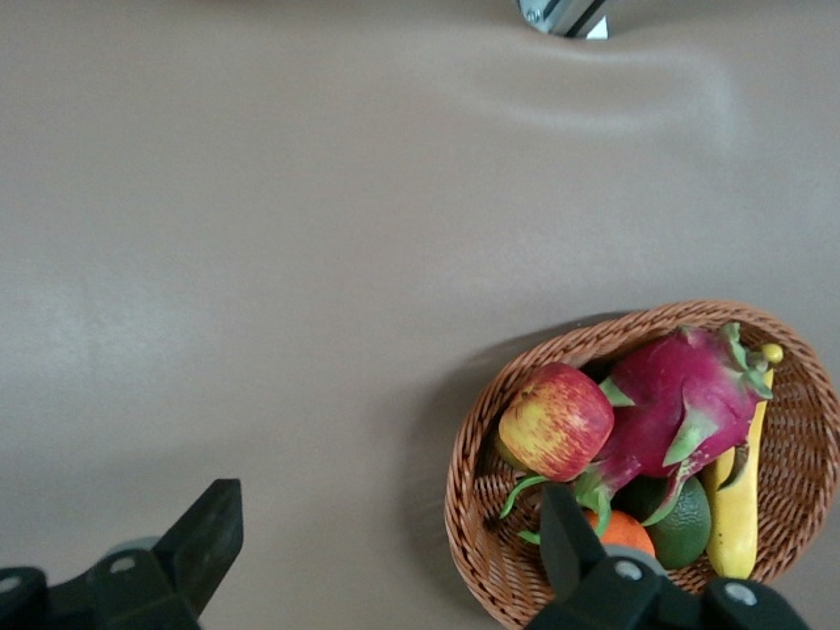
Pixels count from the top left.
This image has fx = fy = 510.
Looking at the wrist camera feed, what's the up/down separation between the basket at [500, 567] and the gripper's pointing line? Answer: Down 0.149 m.
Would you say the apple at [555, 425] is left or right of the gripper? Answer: Right.
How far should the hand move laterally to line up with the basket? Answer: Right 0.069 m.
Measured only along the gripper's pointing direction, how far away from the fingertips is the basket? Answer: About 0.217 m.
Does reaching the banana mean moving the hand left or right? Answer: Right.
